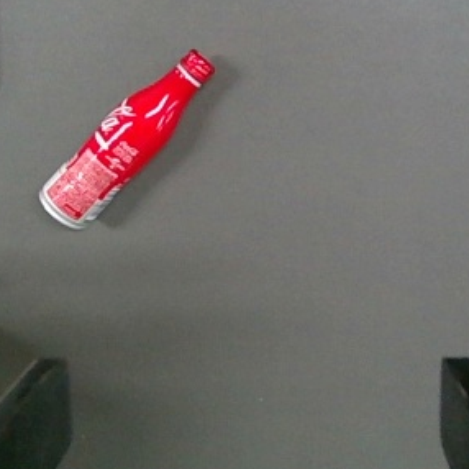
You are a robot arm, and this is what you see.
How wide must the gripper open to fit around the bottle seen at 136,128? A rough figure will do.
2 inches
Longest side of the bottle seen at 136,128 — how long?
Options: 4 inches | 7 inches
7 inches
